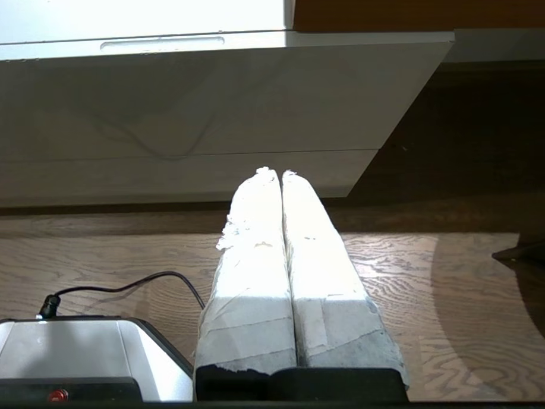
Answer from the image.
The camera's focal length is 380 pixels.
point (16, 75) or point (191, 272) nearer to camera
1: point (16, 75)
2: point (191, 272)
1

Can you estimate how far point (307, 164) is from point (307, 48)?
1: 29.8 centimeters
2: 86.5 centimeters
3: 17.5 centimeters
4: 50.8 centimeters
1

Is it point (23, 277) or point (307, 164) that's closer to the camera?
1: point (307, 164)
2: point (23, 277)
1

